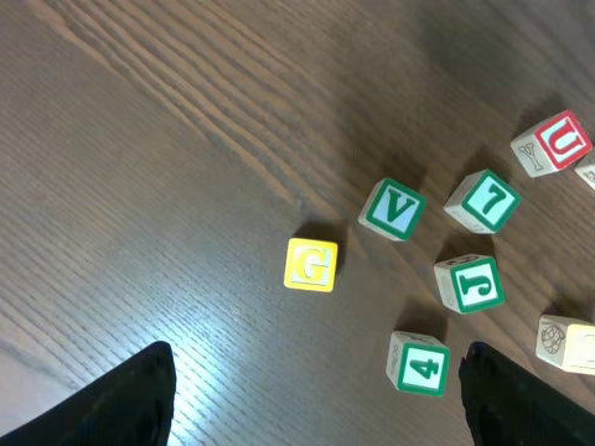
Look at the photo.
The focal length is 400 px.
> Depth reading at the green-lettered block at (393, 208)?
249 millimetres
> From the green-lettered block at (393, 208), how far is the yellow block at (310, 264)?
62 millimetres
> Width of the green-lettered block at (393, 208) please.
34 millimetres
